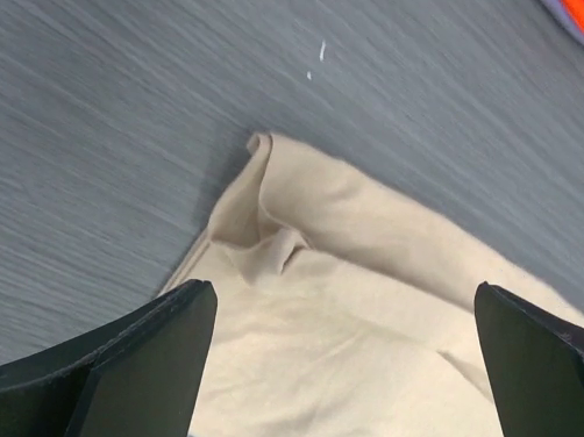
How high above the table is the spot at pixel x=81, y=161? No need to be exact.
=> 0 centimeters
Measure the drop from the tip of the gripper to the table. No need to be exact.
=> 13 centimeters
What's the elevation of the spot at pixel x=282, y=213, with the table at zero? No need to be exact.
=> 2 centimeters
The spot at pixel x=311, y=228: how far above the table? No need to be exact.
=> 2 centimeters
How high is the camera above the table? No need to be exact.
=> 26 centimeters
